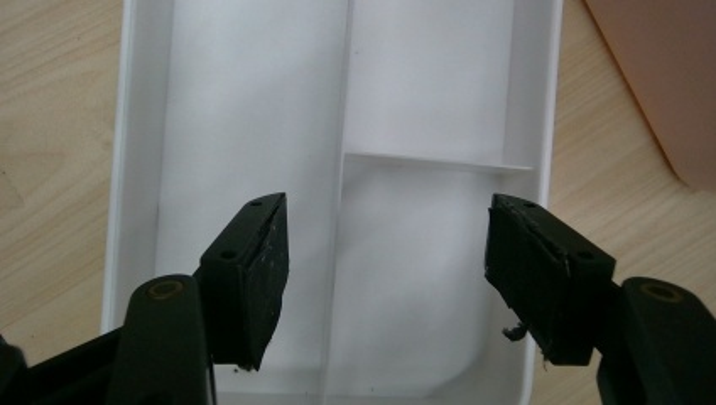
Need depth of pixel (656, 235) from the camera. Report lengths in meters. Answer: 0.173 m.
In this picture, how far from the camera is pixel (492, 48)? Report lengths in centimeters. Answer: 16.4 cm.
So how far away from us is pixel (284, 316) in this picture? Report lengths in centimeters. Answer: 15.8 cm.
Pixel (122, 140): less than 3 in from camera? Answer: No.
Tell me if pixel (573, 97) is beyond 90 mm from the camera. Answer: Yes.
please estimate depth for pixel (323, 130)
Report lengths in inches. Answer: 6.2 in.
